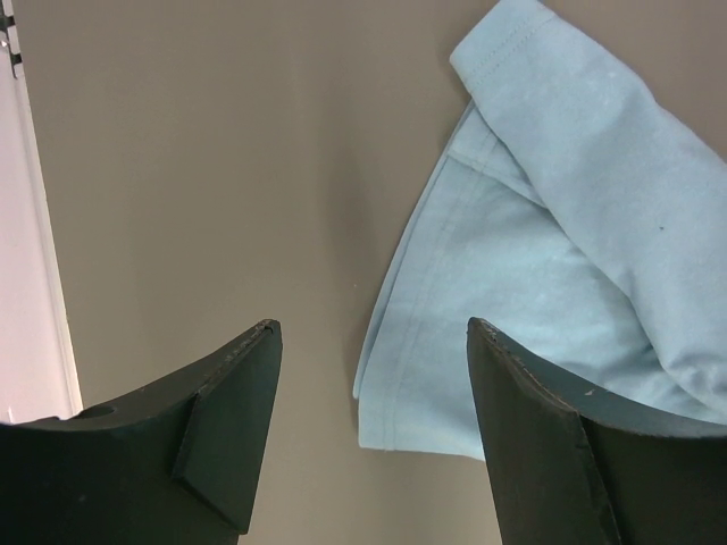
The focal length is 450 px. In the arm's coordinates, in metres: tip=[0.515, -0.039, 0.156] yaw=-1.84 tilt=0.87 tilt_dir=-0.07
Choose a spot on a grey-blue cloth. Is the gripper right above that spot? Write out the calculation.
Grey-blue cloth: pixel (569, 220)
Where the gripper would land: (421, 299)
Error right in the image ≈ 0.081 m
Error up in the image ≈ 0.045 m
Image right, in the arm's axes = (cos(yaw), sin(yaw)) = (cos(-1.84), sin(-1.84)) = (-0.266, -0.964)
Image up, in the arm's axes = (-sin(yaw), cos(yaw)) = (0.964, -0.266)
Move = error right × image right + error up × image up = 0.081 × (-0.266, -0.964) + 0.045 × (0.964, -0.266) = (0.022, -0.090) m
Target = tip + move = (0.515, -0.039) + (0.022, -0.090) = (0.537, -0.129) m
Length of the move = √(0.022² + (-0.090)²) = 0.093 m
Lined up (within 0.02 m)? 0.093 ≥ 0.02, so no
